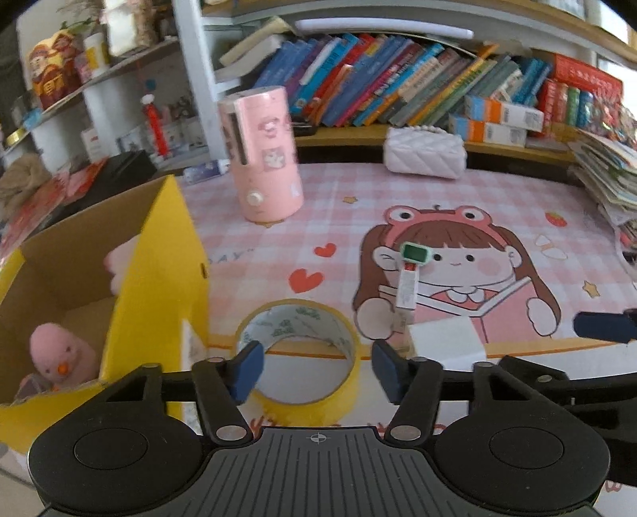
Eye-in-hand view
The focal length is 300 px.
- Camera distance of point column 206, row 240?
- 0.357 m
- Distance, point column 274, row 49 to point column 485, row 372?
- 0.551 m
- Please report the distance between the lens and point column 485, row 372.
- 0.082 m
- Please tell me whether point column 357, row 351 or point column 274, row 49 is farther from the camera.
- point column 274, row 49
